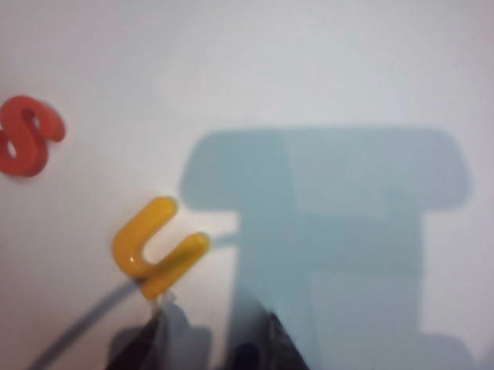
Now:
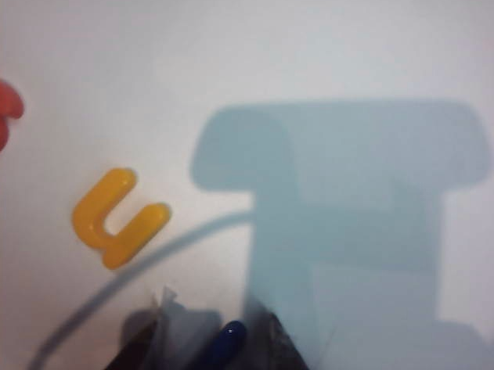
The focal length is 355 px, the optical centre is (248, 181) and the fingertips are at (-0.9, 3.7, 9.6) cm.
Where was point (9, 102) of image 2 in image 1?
[52, 126]
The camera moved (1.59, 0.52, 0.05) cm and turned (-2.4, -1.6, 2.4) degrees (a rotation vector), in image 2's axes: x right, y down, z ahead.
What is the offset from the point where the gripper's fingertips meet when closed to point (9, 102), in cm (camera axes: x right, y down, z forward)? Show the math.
Same point in image 1: (52, 126)
Lens distortion: small
Without the rotation = (52, 126) rotated by (2.4, 1.6, -2.4) degrees = (61, 120)
Disparity in x = 61 − 9 = 52 px
Pixels from centre = 61 − 248 = -187 px
Depth = (focal length × move right − pixels from centre × move ahead) ÷ disparity = (355 × 1.59 − (-187) × 0.05) ÷ 52 = (564.45 − (-9.35)) ÷ 52 = 573.8 ÷ 52 = 11.0 cm
Right of the camera = (x − centre x) × depth ÷ focal length = (9 − 248) × 11.0 ÷ 355 = -7.4 cm
Down from the camera = (y − centre y) × depth ÷ focal length = (102 − 181) × 11.0 ÷ 355 = -2.4 cm
Offset = (right, down, depth) − fingertips = (-7.4, -2.4, 11.0) − (-0.9, 3.7, 9.6) = (-6.5, -6.1, 1.4) cm
Between the fingers? no
